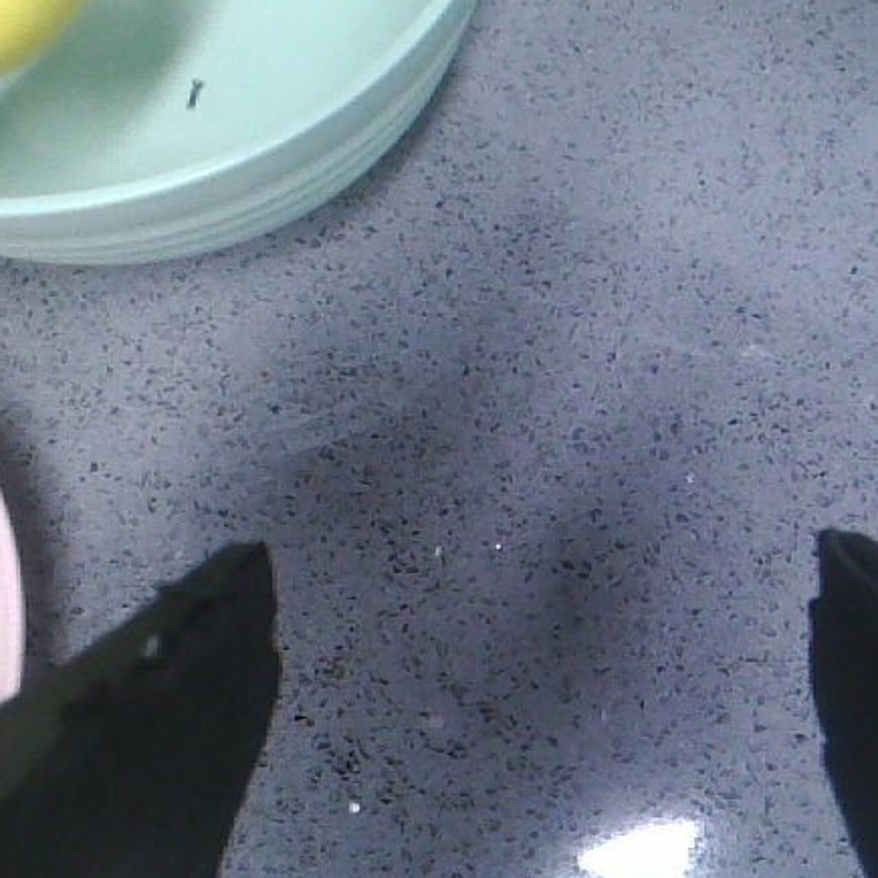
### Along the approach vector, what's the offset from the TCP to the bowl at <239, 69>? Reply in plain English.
The axial distance from the jaws to the bowl at <239, 69> is 8.2 in.

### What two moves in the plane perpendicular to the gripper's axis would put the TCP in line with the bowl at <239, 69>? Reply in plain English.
To center the bowl at <239, 69> on the tool axis, the gripper moves 3.3 in to the left and 2.1 in up.

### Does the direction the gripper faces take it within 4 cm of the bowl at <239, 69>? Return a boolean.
False

